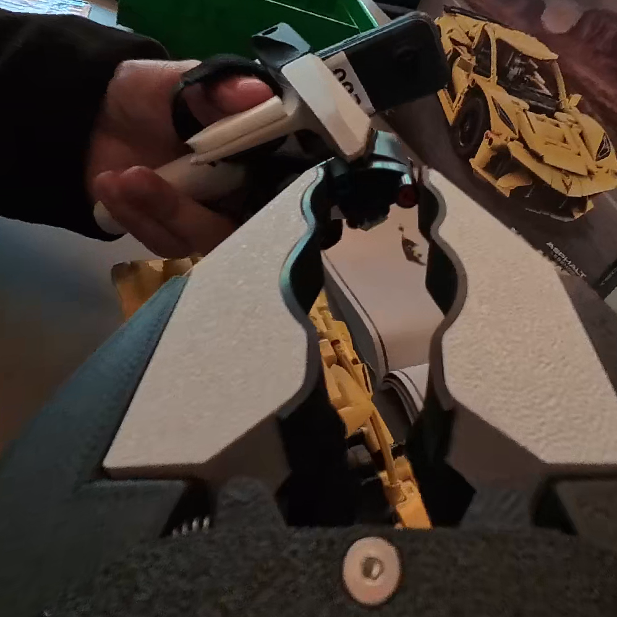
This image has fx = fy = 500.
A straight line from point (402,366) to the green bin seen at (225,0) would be 44 cm long.
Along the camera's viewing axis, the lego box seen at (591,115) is 40 cm out.
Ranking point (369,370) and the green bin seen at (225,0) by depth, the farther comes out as the green bin seen at (225,0).
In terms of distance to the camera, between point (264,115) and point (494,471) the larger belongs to point (264,115).
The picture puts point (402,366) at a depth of 35 cm.
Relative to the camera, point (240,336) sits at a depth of 9 cm.
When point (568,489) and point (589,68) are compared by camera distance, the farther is point (589,68).
